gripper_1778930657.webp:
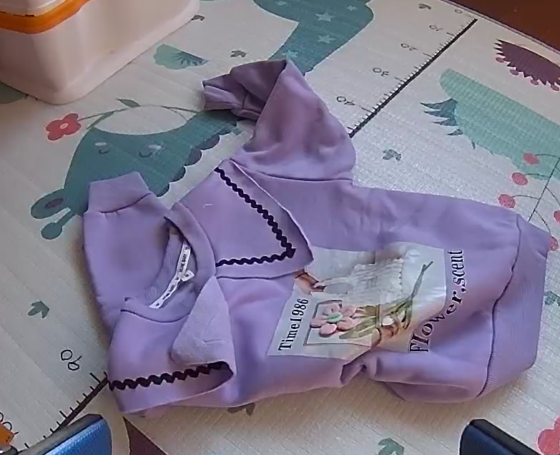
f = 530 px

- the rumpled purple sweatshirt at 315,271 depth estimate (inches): 22
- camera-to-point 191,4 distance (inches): 37
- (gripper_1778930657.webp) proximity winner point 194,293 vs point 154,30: point 194,293
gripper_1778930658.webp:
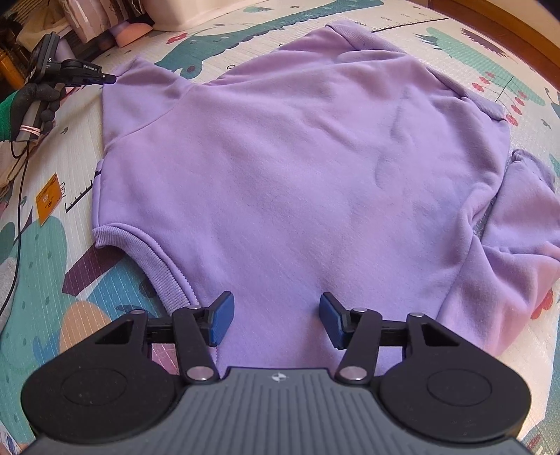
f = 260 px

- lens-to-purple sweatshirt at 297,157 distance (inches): 8
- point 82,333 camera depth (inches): 7
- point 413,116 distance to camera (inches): 9
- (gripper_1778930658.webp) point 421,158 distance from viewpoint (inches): 8
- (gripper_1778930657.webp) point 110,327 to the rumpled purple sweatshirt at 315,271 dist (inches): 9
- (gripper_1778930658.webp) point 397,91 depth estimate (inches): 9
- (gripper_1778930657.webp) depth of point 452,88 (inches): 31
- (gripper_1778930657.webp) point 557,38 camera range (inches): 37
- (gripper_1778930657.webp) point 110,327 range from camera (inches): 20
